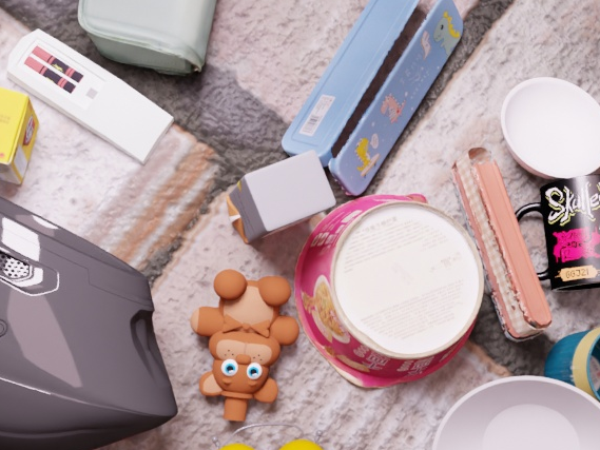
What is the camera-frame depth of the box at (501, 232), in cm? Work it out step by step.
Edges: (466, 152), (533, 337)
Real size across the line of sight ≈ 18.4 cm
Size in the image = √((533 - 466)² + (337 - 152)²) = 197 px
Focal length ≈ 970 px
Depth = focal length × real size / size in the image = 970 × 18.4 / 197 = 90.6 cm
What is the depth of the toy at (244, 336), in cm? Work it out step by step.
Edges: (236, 270), (236, 422)
Real size across the line of sight ≈ 13.1 cm
Size in the image = 422 - 270 = 152 px
Depth = focal length × real size / size in the image = 970 × 13.1 / 152 = 83.6 cm
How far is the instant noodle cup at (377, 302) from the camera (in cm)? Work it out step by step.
Edges: (388, 195), (388, 386)
Real size across the line of sight ≈ 17.1 cm
Size in the image = 386 - 195 = 191 px
Depth = focal length × real size / size in the image = 970 × 17.1 / 191 = 86.8 cm
